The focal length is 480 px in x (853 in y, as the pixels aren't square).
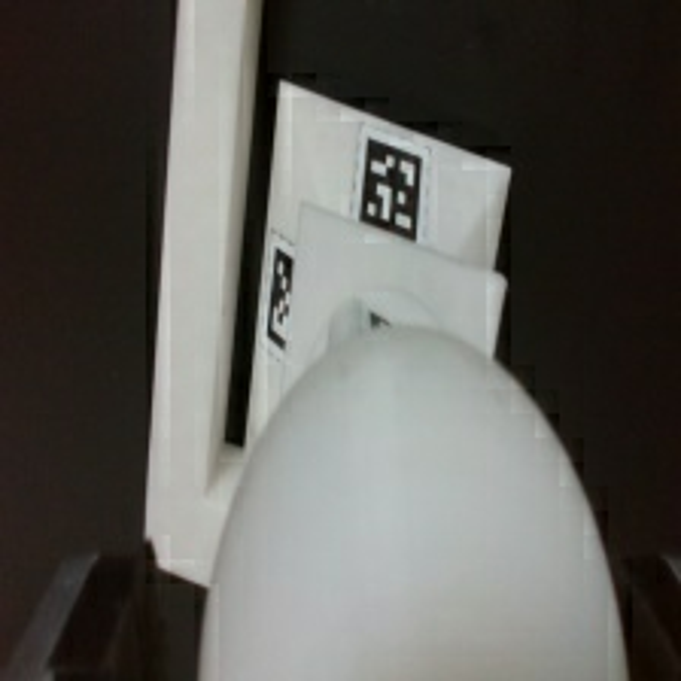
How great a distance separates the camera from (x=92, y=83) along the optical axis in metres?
0.180

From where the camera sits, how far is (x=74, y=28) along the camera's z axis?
176 mm

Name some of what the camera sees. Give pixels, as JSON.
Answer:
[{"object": "bulb", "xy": [396, 503]}]

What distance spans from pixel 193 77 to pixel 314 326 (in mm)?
63

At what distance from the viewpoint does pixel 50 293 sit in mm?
191

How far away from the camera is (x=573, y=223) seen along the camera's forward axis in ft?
0.618

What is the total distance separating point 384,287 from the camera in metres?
0.126

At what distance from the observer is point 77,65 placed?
178 millimetres

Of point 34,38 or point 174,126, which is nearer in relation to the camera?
point 174,126

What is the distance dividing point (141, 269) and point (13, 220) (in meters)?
0.050

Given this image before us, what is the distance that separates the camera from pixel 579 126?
183 millimetres

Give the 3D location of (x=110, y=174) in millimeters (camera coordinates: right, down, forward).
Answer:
(-90, -35, 185)

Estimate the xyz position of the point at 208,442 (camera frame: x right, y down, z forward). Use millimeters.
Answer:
(-50, 22, 175)

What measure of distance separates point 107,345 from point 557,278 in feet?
0.594

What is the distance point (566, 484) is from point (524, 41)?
0.135m

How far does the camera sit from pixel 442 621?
6.1 centimetres

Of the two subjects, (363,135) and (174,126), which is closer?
(174,126)

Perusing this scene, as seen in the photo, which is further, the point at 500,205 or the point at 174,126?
the point at 500,205
